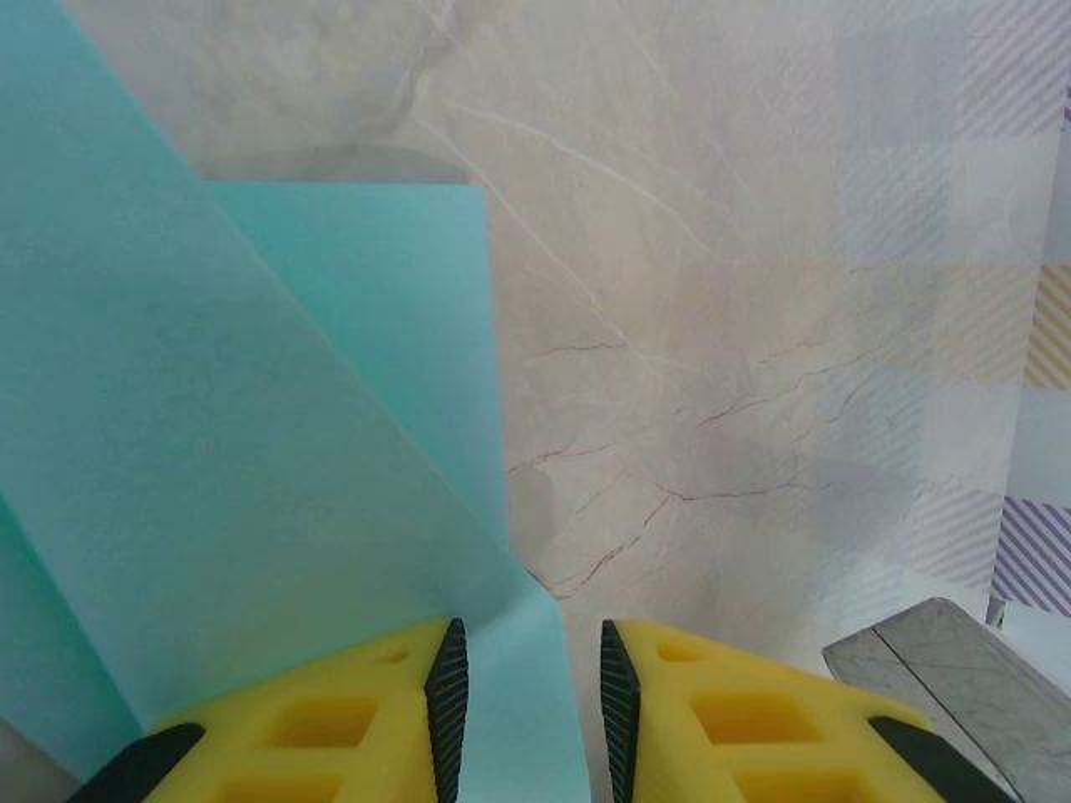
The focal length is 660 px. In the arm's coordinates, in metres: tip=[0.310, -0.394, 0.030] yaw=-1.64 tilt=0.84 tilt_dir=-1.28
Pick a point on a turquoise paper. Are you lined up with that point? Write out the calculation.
Turquoise paper: pixel (231, 517)
Spot straight below the gripper: (485, 628)
Offset right in the image: about -0.035 m
Offset up in the image: about 0.027 m
Image right, in the arm's axes = (cos(yaw), sin(yaw)) = (cos(-1.64), sin(-1.64)) = (-0.069, -0.998)
Image up, in the arm's axes = (-sin(yaw), cos(yaw)) = (0.998, -0.069)
Move = offset right * image right + offset up * image up = -0.035 * (-0.069, -0.998) + 0.027 * (0.998, -0.069) = (0.029, 0.033) m
Target = tip + move = (0.310, -0.394) + (0.029, 0.033) = (0.339, -0.361) m
Distance to move = sqrt(0.029^2 + 0.033^2) = 0.044 m
Lined up (within 0.02 m)? 0.044 >= 0.02, so no
